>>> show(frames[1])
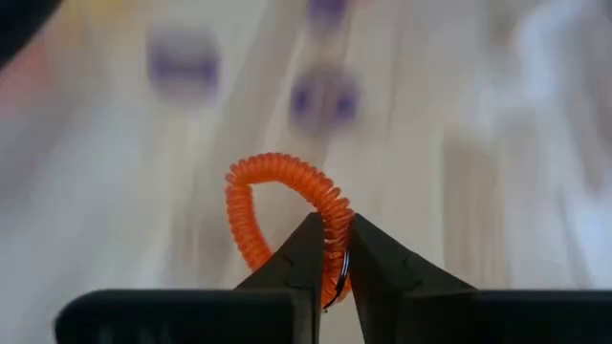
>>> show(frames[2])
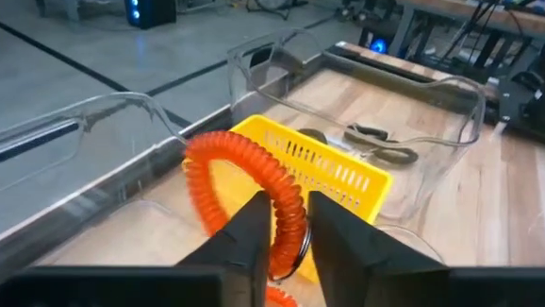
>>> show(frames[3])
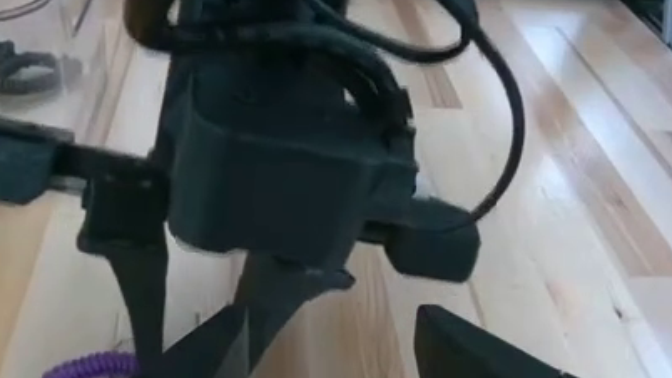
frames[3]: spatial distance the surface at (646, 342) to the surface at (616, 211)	9.8 centimetres.
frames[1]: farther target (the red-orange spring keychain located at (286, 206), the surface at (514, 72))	The surface at (514, 72).
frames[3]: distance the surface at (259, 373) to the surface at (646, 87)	41.5 centimetres.
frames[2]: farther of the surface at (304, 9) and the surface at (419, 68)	The surface at (304, 9).
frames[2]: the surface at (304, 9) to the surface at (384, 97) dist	413.9 centimetres.
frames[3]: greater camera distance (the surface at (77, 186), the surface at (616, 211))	The surface at (616, 211).
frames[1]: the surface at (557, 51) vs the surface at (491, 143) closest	The surface at (491, 143).
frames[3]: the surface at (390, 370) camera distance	24.6 centimetres.
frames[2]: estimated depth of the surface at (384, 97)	54.8 centimetres.
